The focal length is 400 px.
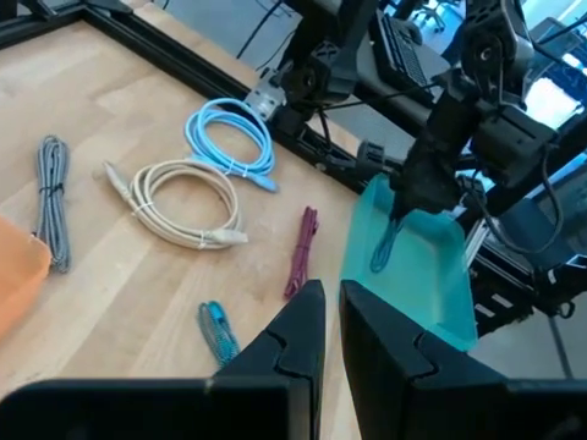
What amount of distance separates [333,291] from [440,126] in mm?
247

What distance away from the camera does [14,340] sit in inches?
12.51

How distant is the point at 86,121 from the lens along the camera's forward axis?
0.500 m

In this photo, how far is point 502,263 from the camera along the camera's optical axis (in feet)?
2.607

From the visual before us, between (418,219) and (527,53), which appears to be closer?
(527,53)

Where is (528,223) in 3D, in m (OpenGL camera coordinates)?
(1.349, -0.018, -2.256)

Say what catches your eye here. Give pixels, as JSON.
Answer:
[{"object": "cable", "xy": [387, 242]}]

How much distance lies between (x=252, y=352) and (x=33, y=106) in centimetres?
53.3

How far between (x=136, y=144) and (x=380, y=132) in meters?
0.586

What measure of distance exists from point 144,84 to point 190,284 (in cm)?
34.5

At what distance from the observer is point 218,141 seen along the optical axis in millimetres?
607

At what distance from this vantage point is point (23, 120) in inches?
17.85

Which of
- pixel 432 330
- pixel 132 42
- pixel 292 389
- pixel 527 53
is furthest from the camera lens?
pixel 132 42

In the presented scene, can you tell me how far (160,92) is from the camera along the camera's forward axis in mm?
612

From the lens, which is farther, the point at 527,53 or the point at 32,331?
the point at 527,53

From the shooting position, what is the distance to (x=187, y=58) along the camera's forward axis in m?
0.683

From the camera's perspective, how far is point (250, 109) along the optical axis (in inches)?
25.74

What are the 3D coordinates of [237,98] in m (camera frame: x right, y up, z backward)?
(-0.097, 0.213, -0.695)
